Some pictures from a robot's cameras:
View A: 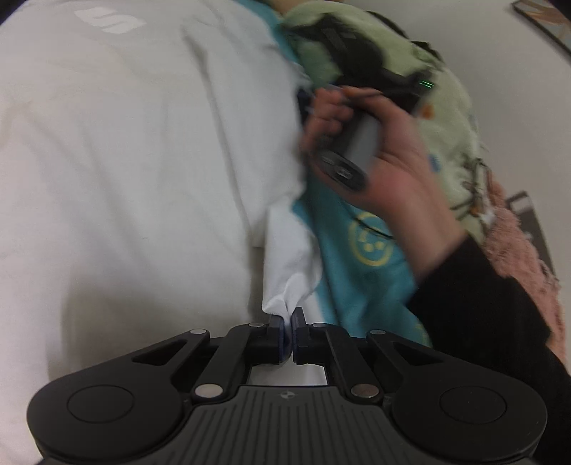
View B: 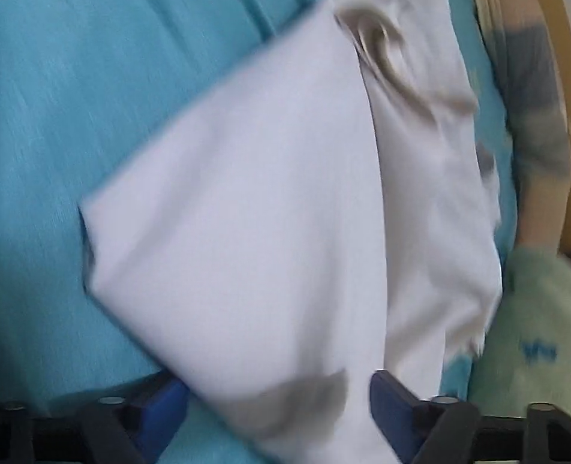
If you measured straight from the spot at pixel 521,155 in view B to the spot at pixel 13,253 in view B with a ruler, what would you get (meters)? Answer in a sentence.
My estimate is 0.862 m.
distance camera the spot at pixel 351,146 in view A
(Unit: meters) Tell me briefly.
0.179 m, roughly.
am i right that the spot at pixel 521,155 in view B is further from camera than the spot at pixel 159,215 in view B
yes
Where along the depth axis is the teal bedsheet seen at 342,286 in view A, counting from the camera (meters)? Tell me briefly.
0.260 m, roughly.
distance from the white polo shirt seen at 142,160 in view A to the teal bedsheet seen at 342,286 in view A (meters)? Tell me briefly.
Close to 0.208 m.
